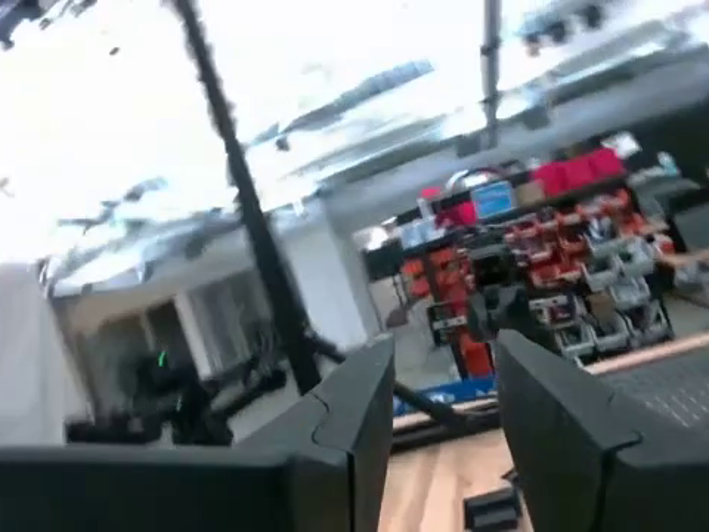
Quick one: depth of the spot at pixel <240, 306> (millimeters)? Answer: 4800 mm.
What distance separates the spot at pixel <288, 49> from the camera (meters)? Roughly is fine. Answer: The camera is 3.55 m from the spot at pixel <288, 49>.
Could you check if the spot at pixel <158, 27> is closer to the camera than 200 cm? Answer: No.
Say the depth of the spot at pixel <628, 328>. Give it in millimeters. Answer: Approximately 2107 mm.
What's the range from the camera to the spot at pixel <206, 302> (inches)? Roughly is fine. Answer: Approximately 190 in.
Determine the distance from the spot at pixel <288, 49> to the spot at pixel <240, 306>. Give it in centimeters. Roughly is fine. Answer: Approximately 243 cm.
